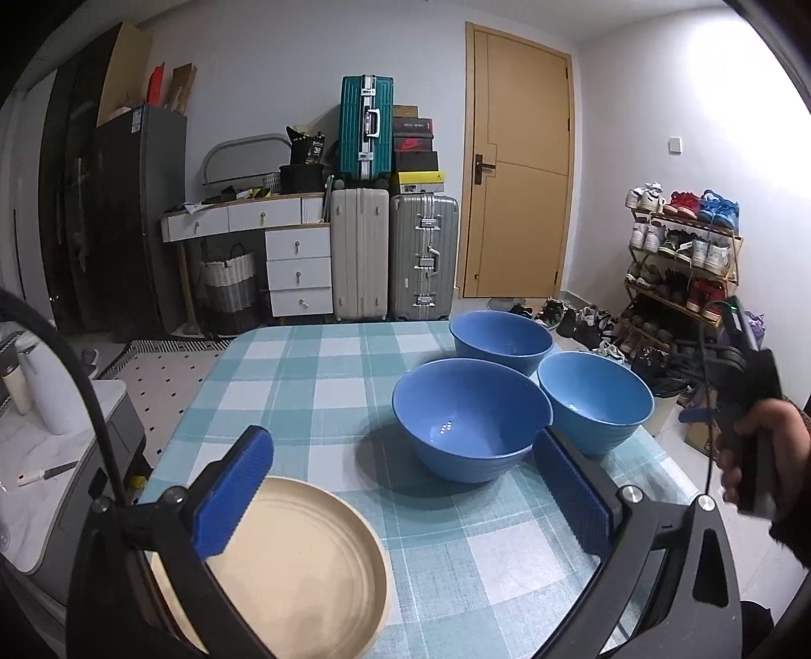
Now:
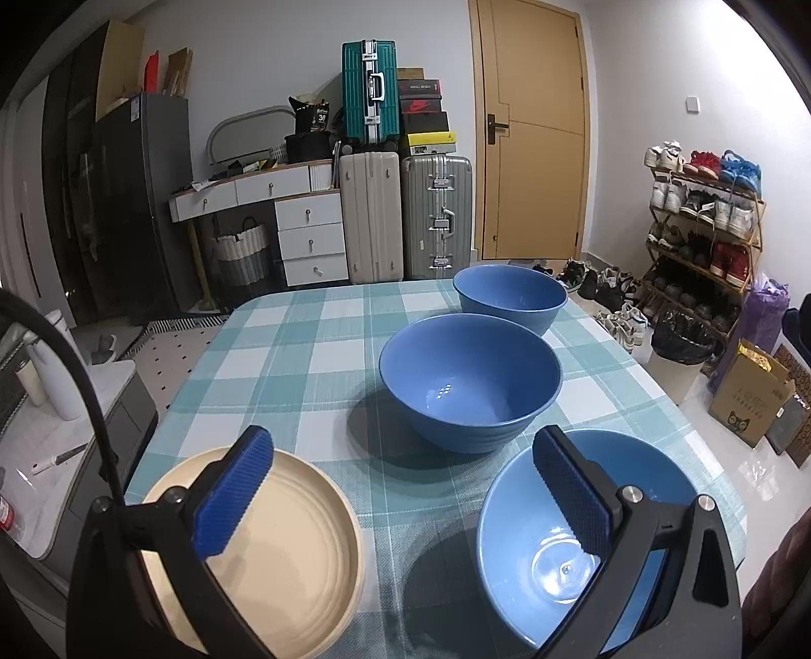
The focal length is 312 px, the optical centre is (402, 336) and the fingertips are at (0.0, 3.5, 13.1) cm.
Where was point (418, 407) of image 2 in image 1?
[426, 440]
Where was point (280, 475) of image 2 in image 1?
[297, 504]
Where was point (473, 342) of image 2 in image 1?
[473, 385]
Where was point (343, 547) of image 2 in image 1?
[367, 567]
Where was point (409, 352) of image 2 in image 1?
[416, 393]
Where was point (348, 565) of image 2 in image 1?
[374, 583]
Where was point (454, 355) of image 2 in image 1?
[457, 396]
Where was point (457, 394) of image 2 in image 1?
[458, 430]
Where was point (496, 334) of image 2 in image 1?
[494, 378]
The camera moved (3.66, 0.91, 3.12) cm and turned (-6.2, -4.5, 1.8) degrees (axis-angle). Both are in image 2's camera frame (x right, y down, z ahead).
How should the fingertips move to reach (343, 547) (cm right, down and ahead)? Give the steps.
In image 1: (367, 567)
Lens distortion: too large to triangulate
Estimated depth ≈ 18.9 cm
Right of the camera ≈ -4.3 cm
Down from the camera ≈ 15.5 cm
From the fingertips = (right, down, depth) - fingertips = (-4.3, 15.5, 18.9) - (0.0, 3.5, 13.1) = (-4.3, 12.0, 5.8) cm
Between the fingers? no
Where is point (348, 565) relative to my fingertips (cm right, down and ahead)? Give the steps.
In image 1: (374, 583)
Lens distortion: too large to triangulate
Estimated depth ≈ 17.5 cm
Right of the camera ≈ -3.8 cm
Down from the camera ≈ 16.2 cm
From the fingertips = (right, down, depth) - fingertips = (-3.8, 16.2, 17.5) - (0.0, 3.5, 13.1) = (-3.8, 12.7, 4.4) cm
Between the fingers? no
